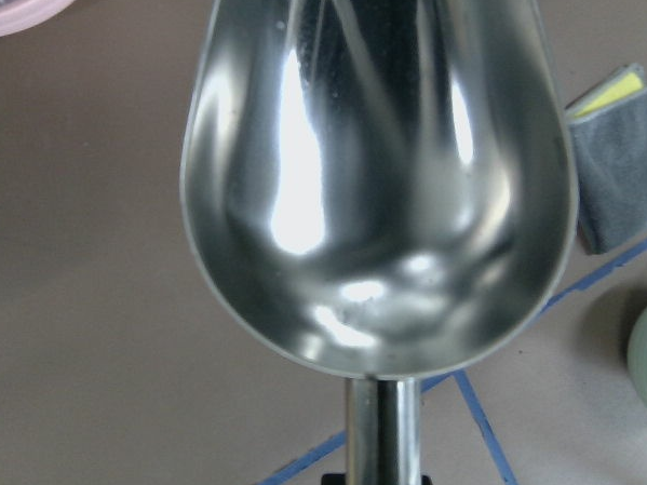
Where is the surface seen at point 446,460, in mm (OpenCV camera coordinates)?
(99, 176, 403)

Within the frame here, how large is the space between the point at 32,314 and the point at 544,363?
1.278ft

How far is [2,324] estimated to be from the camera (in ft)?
1.04

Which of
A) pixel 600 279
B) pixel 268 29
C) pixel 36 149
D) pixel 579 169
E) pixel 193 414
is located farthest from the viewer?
pixel 600 279

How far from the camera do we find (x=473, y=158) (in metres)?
0.15

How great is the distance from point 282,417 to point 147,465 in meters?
0.10

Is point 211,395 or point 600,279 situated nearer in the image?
point 211,395

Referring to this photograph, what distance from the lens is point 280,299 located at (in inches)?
5.51

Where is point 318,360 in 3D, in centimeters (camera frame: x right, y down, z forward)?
(-0.1, 3.0, 12.8)

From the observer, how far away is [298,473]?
0.37 metres

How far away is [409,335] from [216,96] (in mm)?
88

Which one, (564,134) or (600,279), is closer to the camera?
(564,134)

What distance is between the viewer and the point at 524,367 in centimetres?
41.7

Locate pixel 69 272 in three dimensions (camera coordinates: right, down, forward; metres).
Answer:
(-0.164, 0.019, 0.326)

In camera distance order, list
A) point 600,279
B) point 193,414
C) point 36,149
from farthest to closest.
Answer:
point 600,279, point 193,414, point 36,149

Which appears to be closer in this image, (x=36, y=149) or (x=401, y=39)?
(x=401, y=39)

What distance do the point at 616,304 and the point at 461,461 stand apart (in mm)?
194

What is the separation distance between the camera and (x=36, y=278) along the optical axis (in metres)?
0.32

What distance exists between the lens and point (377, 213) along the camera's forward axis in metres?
0.15

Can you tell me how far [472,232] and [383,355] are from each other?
4.7 centimetres

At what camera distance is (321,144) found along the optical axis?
14.9cm

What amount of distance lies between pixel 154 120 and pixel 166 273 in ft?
0.34

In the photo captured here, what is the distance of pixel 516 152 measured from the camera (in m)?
0.15
